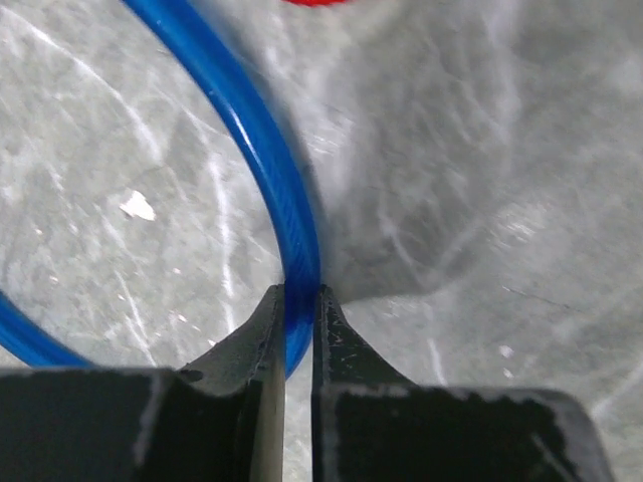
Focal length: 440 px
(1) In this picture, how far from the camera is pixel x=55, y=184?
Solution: around 16.0 centimetres
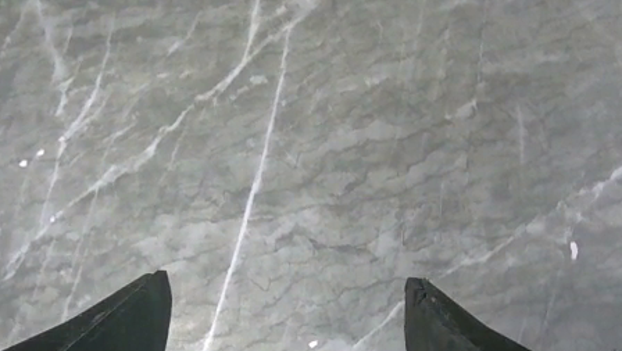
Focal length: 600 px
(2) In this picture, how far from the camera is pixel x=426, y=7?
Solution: around 31.7 centimetres
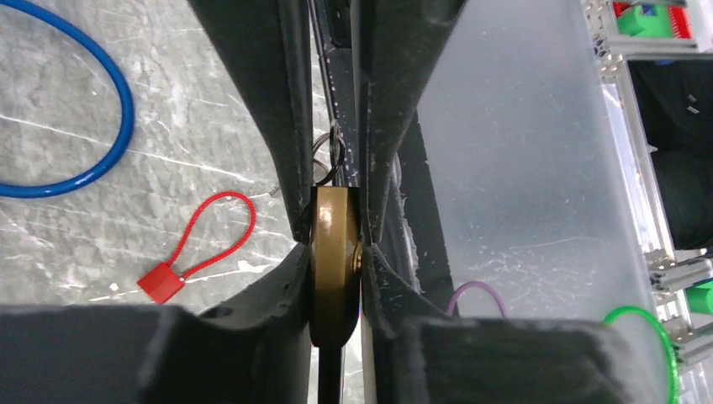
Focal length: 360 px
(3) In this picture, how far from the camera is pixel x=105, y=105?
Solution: around 37.9 centimetres
